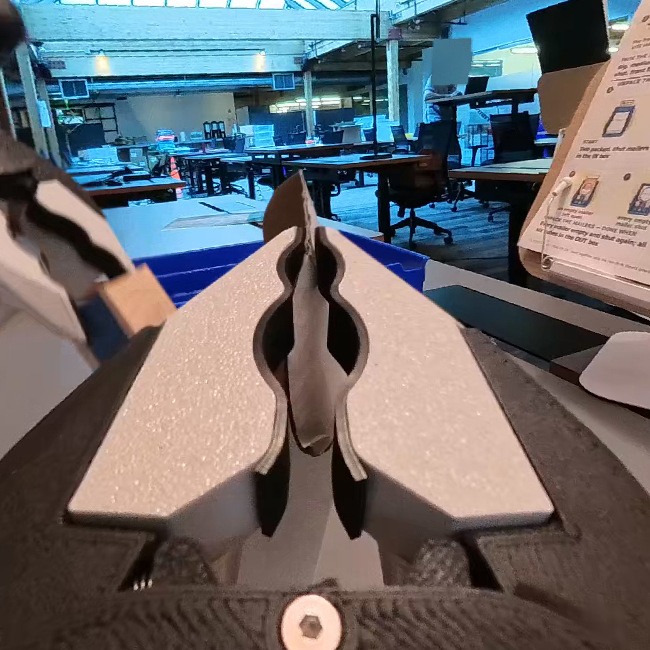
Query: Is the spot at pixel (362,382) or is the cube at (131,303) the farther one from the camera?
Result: The cube at (131,303)
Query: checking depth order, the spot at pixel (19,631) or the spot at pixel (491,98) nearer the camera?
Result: The spot at pixel (19,631)
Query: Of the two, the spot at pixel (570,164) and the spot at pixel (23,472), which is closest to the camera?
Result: The spot at pixel (23,472)
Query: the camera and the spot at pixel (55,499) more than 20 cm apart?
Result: Nope
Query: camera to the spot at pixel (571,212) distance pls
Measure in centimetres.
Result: Roughly 46.1 cm
